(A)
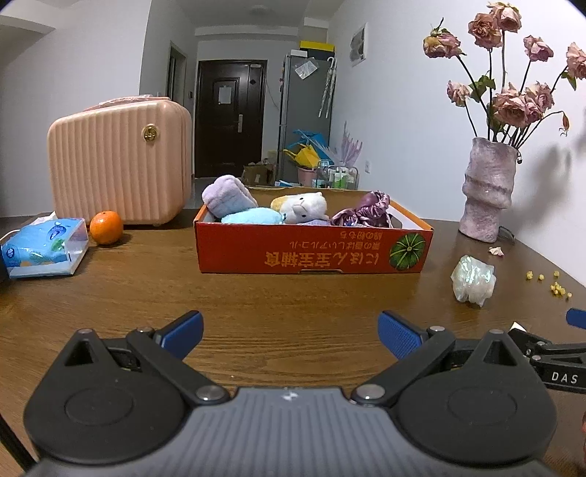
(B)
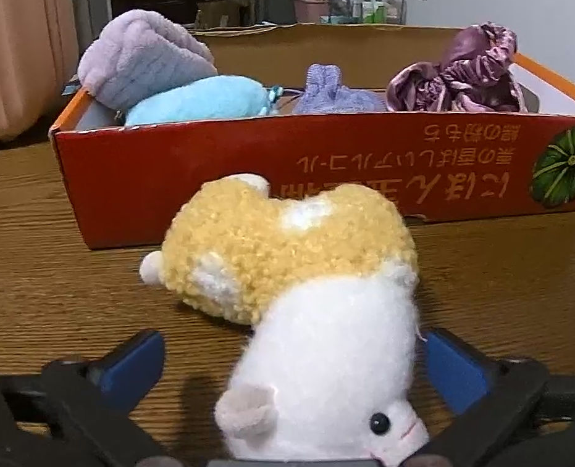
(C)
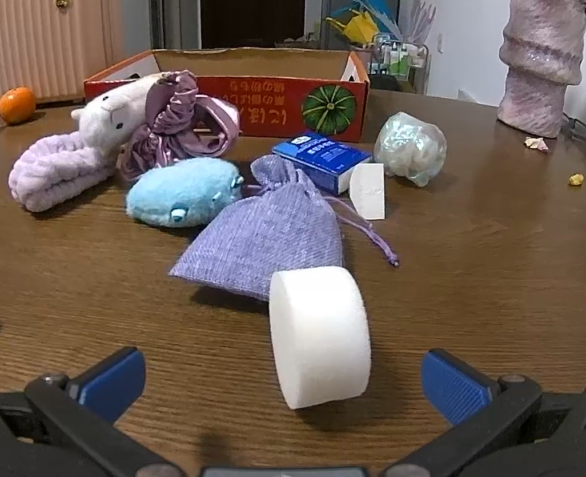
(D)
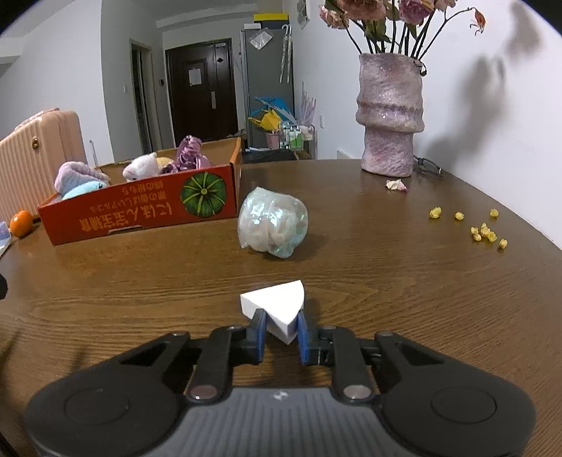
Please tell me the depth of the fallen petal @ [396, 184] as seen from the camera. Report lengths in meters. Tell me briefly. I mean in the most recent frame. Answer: Somewhere near 0.39 m.
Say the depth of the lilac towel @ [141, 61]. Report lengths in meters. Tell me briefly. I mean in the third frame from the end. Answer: 0.23 m or so.
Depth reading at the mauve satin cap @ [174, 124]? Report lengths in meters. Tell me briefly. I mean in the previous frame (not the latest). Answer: Around 0.33 m.
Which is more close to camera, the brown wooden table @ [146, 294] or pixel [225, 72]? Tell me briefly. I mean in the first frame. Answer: Looks like the brown wooden table @ [146, 294].
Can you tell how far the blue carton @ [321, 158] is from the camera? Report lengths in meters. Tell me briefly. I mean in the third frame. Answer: The blue carton @ [321, 158] sits about 0.36 m away.
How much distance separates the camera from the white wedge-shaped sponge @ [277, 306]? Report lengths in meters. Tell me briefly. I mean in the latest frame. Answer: About 0.15 m from the camera.
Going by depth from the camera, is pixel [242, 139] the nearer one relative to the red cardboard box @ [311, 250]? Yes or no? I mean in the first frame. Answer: no
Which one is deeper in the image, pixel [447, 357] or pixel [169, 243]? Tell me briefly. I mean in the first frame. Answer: Pixel [169, 243] is farther.
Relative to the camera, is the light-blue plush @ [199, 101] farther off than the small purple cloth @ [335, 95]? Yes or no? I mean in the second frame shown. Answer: no
